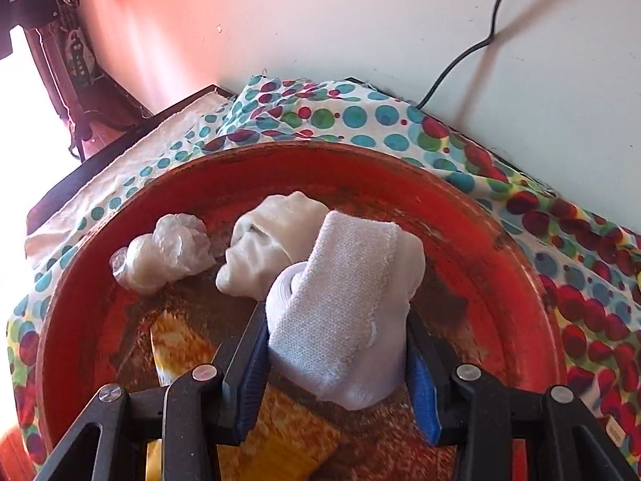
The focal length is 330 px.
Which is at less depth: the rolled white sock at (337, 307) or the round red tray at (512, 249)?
rolled white sock

